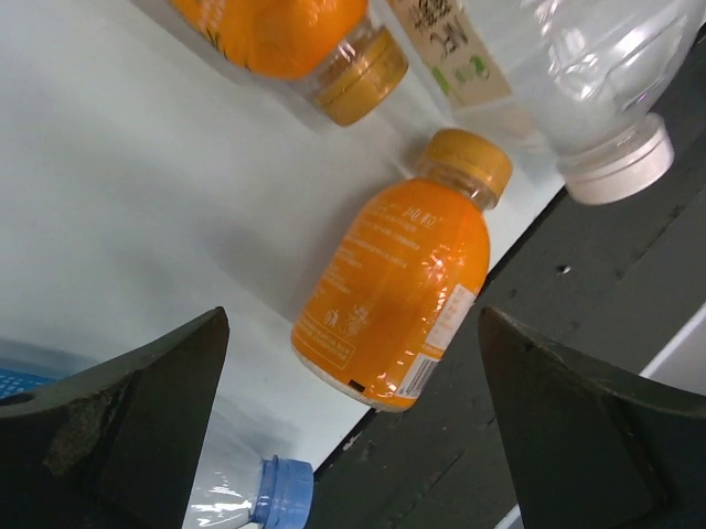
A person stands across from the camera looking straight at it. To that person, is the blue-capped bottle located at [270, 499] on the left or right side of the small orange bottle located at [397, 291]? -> Right.
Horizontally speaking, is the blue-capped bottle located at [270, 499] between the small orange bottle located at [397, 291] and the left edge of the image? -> Yes.
